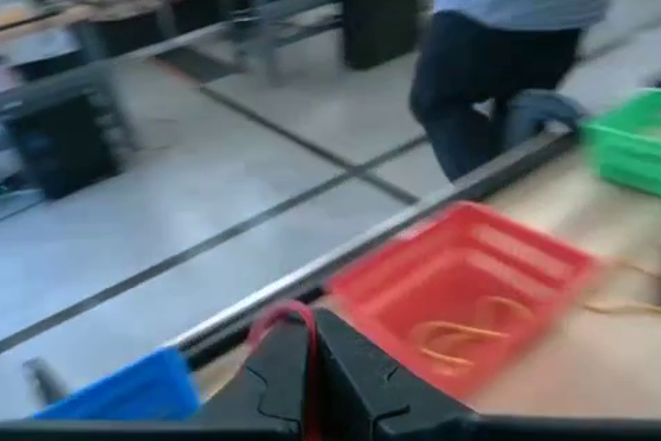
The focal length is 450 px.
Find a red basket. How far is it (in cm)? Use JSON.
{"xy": [468, 270], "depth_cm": 38.8}
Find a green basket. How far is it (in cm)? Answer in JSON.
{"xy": [660, 164], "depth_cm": 40.5}
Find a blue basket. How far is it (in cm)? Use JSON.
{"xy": [147, 393], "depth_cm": 30.9}
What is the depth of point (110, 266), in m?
2.07
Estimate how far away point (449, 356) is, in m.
0.32
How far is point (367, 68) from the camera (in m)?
3.51
